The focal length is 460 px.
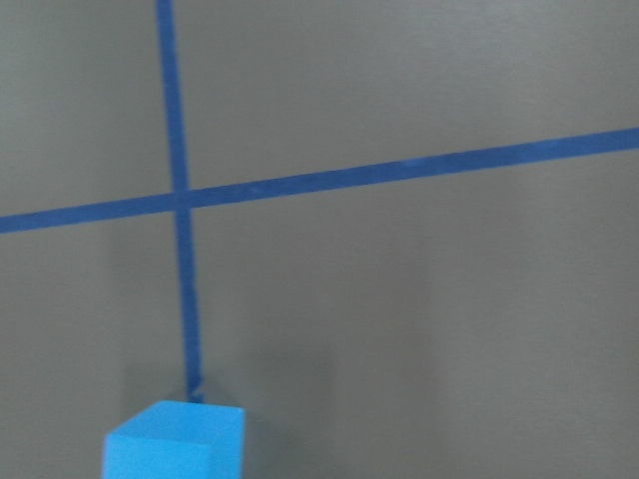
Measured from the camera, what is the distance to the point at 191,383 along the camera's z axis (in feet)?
0.828

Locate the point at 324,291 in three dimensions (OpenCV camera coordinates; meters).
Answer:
(0.003, 0.028, 0.242)

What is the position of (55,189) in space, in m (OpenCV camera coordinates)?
(-0.154, -0.028, 0.268)

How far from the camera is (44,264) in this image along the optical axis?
0.880ft

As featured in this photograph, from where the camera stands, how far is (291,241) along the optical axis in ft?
0.805

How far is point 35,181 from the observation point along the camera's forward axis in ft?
0.888

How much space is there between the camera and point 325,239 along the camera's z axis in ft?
0.795

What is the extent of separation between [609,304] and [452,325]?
0.242 feet

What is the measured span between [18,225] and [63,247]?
3.3 centimetres

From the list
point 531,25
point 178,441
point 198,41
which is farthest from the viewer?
point 198,41

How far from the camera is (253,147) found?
250 mm

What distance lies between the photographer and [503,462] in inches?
8.88

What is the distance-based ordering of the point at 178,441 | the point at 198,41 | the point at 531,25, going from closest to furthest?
the point at 178,441 < the point at 531,25 < the point at 198,41

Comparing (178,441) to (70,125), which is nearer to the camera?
(178,441)

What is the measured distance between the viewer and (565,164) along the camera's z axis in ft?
0.736

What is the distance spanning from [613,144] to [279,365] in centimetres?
20.0

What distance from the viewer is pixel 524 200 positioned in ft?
0.745

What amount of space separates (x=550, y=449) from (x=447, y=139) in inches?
6.31

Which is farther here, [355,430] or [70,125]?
[70,125]

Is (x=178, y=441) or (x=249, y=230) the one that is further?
(x=249, y=230)

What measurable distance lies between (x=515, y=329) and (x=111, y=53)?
0.875ft

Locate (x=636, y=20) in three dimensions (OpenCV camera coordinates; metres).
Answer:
(0.153, -0.105, 0.221)

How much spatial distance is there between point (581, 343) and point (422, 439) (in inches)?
3.56
